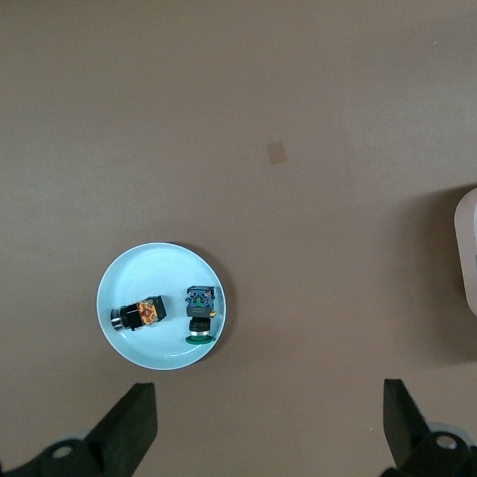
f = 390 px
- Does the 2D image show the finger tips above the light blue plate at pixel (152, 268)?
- No.
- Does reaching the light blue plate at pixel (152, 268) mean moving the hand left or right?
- The light blue plate? left.
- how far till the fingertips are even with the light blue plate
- Approximately 0.396 meters.
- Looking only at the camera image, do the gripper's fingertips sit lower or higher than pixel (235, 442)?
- In the camera image, the gripper's fingertips appear higher than pixel (235, 442).
